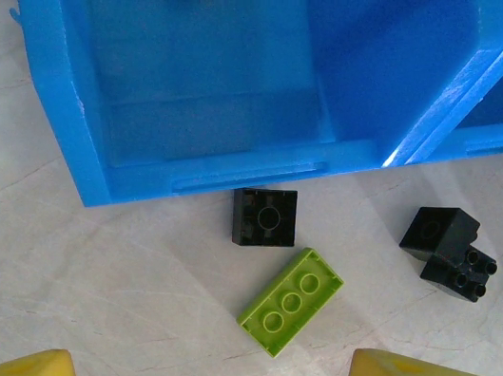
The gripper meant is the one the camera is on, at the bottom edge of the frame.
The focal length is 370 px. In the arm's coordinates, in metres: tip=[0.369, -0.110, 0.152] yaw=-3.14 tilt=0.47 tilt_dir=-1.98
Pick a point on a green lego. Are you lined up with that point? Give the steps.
Green lego: at (292, 302)
Spot straight below the gripper: (165, 282)
Error right in the picture ≈ 0.076 m
Error up in the picture ≈ -0.014 m
Picture right, in the arm's axes = (cos(yaw), sin(yaw)) = (cos(-3.14), sin(-3.14)) = (-1.000, -0.002)
Picture up, in the arm's axes = (-sin(yaw), cos(yaw)) = (0.002, -1.000)
Move = error right * picture right + error up * picture up = 0.076 * (-1.000, -0.002) + (-0.014) * (0.002, -1.000) = (-0.076, 0.014) m
New position = tip + move = (0.369, -0.110) + (-0.076, 0.014) = (0.293, -0.096) m
Distance to move = sqrt((-0.076)^2 + 0.014^2) = 0.077 m
Lined up (within 0.02 m)? 0.077 >= 0.02, so no
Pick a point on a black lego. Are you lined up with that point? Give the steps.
Black lego: at (264, 217)
Spot straight below the gripper: (165, 282)
Error right in the picture ≈ 0.053 m
Error up in the picture ≈ 0.038 m
Picture right, in the arm's axes = (cos(yaw), sin(yaw)) = (cos(-3.14), sin(-3.14)) = (-1.000, -0.002)
Picture up, in the arm's axes = (-sin(yaw), cos(yaw)) = (0.002, -1.000)
Move = error right * picture right + error up * picture up = 0.053 * (-1.000, -0.002) + 0.038 * (0.002, -1.000) = (-0.053, -0.038) m
New position = tip + move = (0.369, -0.110) + (-0.053, -0.038) = (0.316, -0.148) m
Distance to move = sqrt((-0.053)^2 + (-0.038)^2) = 0.065 m
Lined up (within 0.02 m)? 0.065 >= 0.02, so no
